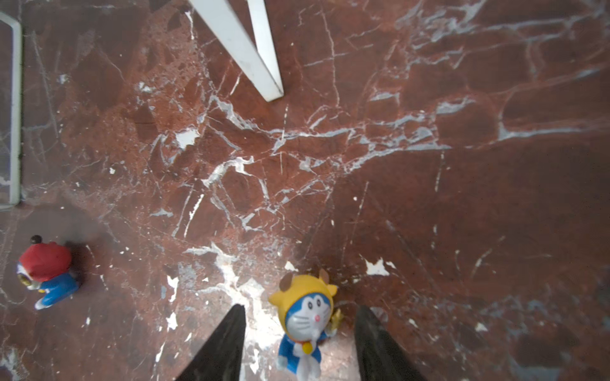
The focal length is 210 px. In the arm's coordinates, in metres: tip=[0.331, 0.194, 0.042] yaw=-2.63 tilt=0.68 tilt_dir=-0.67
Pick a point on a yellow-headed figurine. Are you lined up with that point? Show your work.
Yellow-headed figurine: at (301, 300)
Going straight down, the gripper lands at: (298, 309)
Gap right in the picture ≈ 0.001 m
Gap up in the picture ≈ 0.003 m
Picture right, in the arm's axes = (cos(yaw), sin(yaw)) = (cos(-2.63), sin(-2.63)) = (-0.872, -0.490)
Picture up, in the arm's axes = (-sin(yaw), cos(yaw)) = (0.490, -0.872)
Move = gap right × picture right + gap up × picture up = 0.001 × (-0.872, -0.490) + 0.003 × (0.490, -0.872) = (0.001, -0.003) m
Goal = tip + move = (0.331, 0.194) + (0.001, -0.003) = (0.332, 0.191) m
Length of the move = √(0.001² + (-0.003)²) = 0.003 m
Lined up (within 0.02 m)? 0.003 < 0.02, so yes
